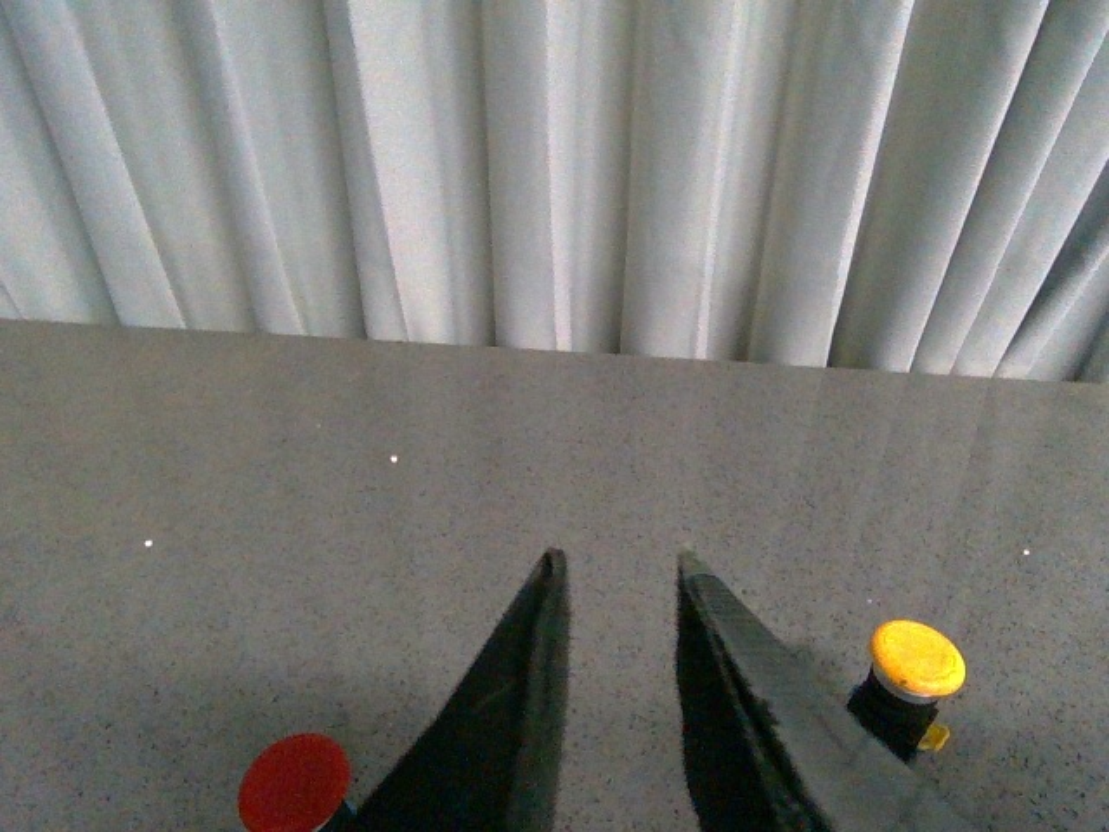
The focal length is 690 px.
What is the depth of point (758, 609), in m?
0.409
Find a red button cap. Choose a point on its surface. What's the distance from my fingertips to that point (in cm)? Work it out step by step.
Where the fingertips would meet: at (614, 572), depth ≈ 10.2 cm
Red button cap: at (291, 784), depth ≈ 23.1 cm
Ahead = object depth − fingertip depth = 23.1 − 10.2 = 12.9 cm
Right of the fingertips ≈ -9.7 cm
Down from the fingertips ≈ 9.9 cm
Total distance = √(ahead² + right² + down²) = √(12.9² + (-9.7)² + 9.9²) = 18.9 cm
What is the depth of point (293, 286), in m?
0.701
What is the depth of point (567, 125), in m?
0.593
